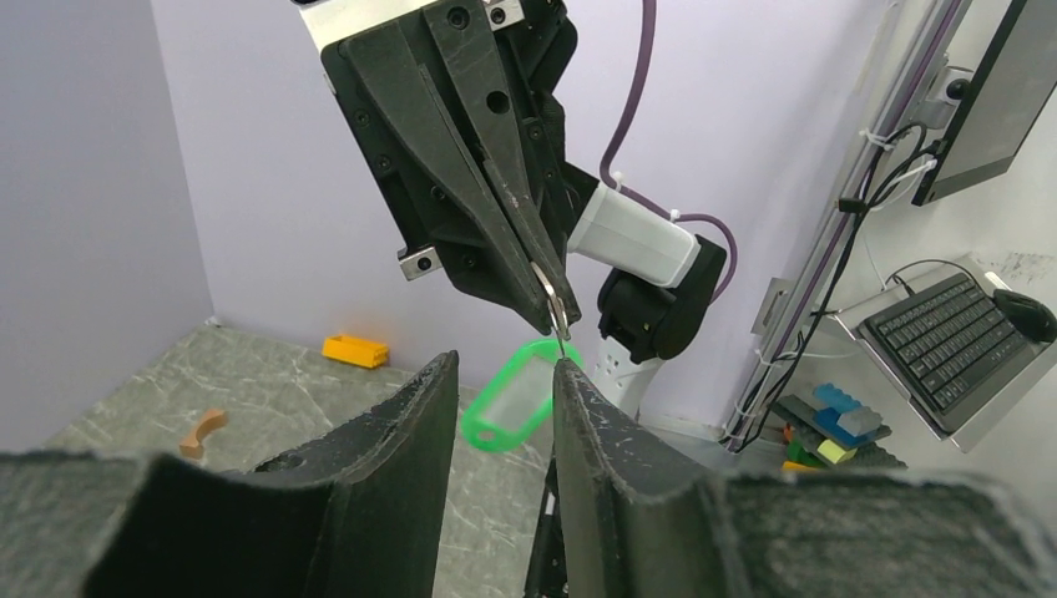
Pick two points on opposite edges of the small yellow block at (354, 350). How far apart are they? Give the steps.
Actual span ~ 11.8 cm
Opposite edges: (323, 344), (387, 358)
Span in the image = sqrt((387 - 323)**2 + (358 - 344)**2) = 66 px
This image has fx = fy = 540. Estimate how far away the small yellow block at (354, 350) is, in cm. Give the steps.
Depth = focal length * actual span / span in the image = 540 * 11.8 / 66 = 96.5 cm
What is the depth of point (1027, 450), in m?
1.04
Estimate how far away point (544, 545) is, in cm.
72.0
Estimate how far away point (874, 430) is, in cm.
80.6
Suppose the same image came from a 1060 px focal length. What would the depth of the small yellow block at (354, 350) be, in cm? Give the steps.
Depth = focal length * actual span / span in the image = 1060 * 11.8 / 66 = 189.5 cm
